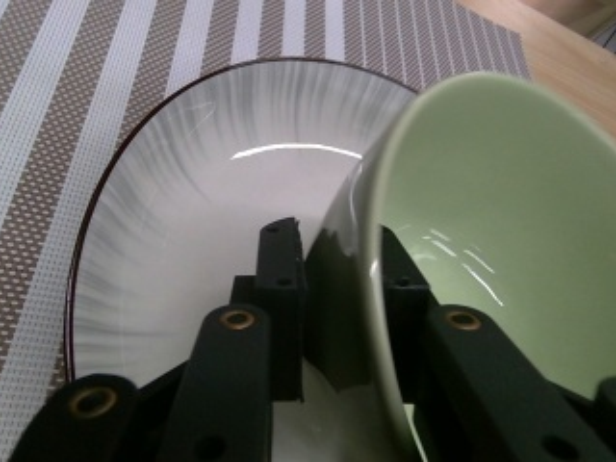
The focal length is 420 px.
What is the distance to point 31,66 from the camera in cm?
13.4

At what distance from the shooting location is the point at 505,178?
0.522 feet

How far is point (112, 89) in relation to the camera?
0.474 ft

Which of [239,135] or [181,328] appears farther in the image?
[239,135]

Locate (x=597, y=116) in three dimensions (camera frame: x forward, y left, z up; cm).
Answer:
(32.1, -21.6, 8.6)

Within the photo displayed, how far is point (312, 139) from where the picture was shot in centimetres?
16.2

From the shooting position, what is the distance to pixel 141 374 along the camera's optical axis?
0.102 m

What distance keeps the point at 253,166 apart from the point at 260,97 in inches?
0.95

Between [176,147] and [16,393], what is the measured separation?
0.077 m

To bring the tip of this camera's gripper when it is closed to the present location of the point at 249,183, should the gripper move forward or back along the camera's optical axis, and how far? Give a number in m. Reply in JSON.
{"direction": "forward", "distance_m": 0.030}

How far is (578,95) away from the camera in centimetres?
32.0

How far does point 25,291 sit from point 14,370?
2.0cm

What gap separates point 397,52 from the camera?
233 millimetres

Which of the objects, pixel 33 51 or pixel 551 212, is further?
pixel 551 212

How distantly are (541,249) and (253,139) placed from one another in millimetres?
121

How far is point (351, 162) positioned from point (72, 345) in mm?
119

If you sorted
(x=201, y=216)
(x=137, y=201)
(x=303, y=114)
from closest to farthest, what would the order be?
(x=137, y=201)
(x=201, y=216)
(x=303, y=114)

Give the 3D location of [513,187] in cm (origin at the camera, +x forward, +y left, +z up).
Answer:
(16.2, -7.7, 1.6)

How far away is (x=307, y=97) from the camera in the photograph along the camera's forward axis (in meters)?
0.156

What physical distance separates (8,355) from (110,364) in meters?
0.032

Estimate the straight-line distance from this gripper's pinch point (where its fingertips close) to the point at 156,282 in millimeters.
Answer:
46

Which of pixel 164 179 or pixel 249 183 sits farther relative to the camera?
pixel 249 183

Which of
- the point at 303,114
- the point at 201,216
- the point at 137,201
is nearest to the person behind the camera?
the point at 137,201

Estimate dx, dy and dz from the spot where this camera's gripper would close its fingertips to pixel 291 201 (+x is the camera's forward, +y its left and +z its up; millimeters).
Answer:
(38, 10, 18)

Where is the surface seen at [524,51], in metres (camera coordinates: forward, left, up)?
(0.310, -0.157, 0.131)

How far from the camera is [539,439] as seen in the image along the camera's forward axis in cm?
4.8

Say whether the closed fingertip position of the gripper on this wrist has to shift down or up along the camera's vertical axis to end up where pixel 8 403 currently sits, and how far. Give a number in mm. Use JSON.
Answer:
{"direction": "down", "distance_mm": 35}
